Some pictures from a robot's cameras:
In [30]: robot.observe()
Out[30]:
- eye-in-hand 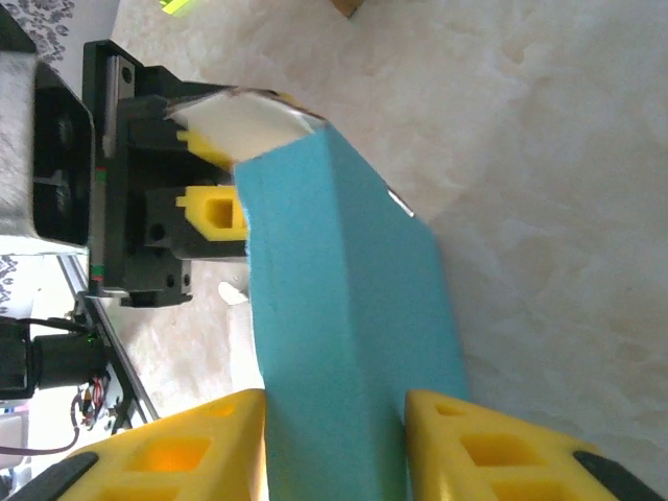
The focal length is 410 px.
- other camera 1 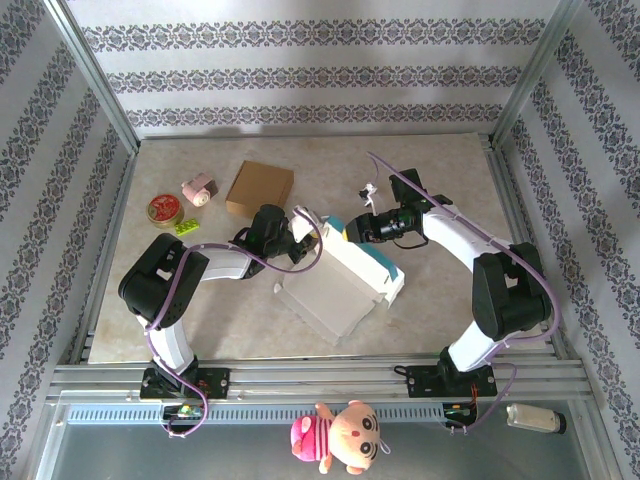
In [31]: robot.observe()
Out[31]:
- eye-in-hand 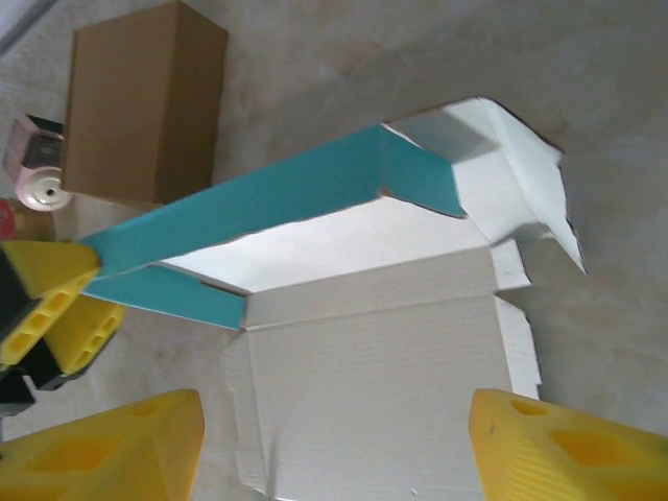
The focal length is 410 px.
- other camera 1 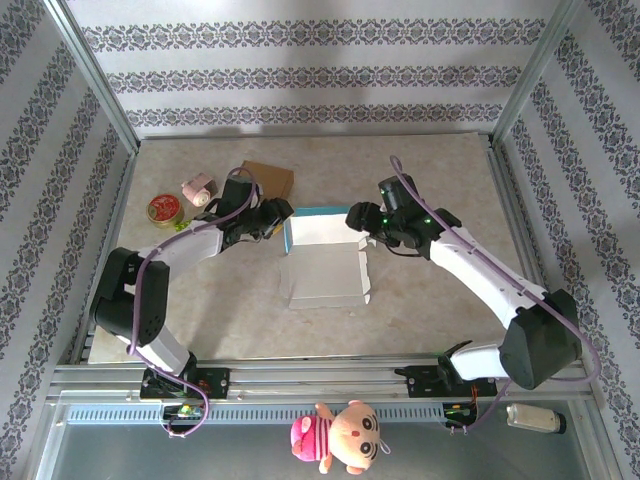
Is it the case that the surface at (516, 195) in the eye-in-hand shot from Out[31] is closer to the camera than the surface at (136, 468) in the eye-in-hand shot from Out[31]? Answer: no
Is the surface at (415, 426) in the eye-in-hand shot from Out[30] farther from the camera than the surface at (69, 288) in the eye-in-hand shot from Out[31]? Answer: no
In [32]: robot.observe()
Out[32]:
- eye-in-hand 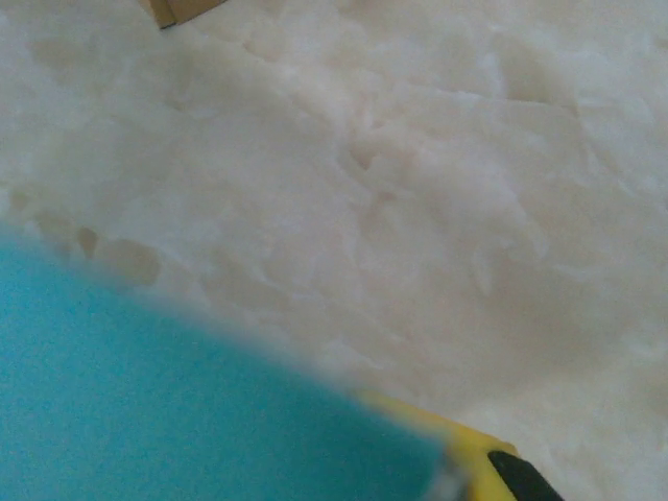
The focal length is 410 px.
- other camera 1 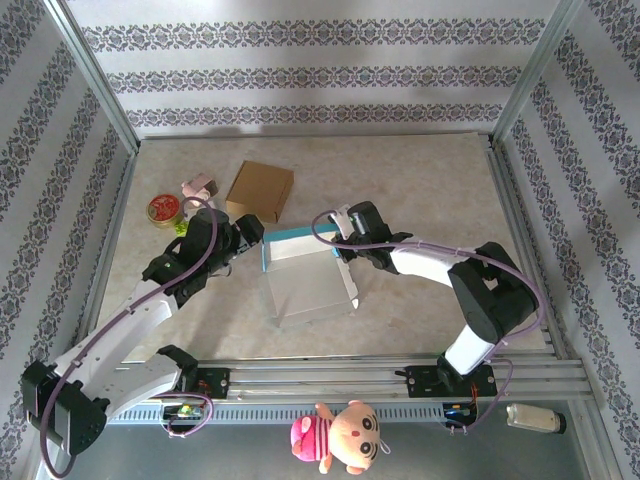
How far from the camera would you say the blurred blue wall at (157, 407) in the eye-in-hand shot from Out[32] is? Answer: ~0.144 m
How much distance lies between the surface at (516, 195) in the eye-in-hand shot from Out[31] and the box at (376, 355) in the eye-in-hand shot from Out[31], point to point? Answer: ~0.137 m
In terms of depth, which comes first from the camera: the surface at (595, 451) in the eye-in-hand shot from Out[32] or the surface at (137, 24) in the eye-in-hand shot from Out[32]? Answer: the surface at (595, 451) in the eye-in-hand shot from Out[32]
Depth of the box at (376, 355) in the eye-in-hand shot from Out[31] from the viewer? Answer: ~0.267 m
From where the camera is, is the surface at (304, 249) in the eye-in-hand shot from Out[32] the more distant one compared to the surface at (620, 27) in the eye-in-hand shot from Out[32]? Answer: no
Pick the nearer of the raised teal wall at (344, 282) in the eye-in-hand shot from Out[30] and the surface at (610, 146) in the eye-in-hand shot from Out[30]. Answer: the raised teal wall at (344, 282) in the eye-in-hand shot from Out[30]
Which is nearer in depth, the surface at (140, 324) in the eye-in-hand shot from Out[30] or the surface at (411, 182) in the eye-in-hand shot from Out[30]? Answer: the surface at (411, 182) in the eye-in-hand shot from Out[30]
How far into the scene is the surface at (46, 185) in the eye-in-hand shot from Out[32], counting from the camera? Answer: ~0.171 m
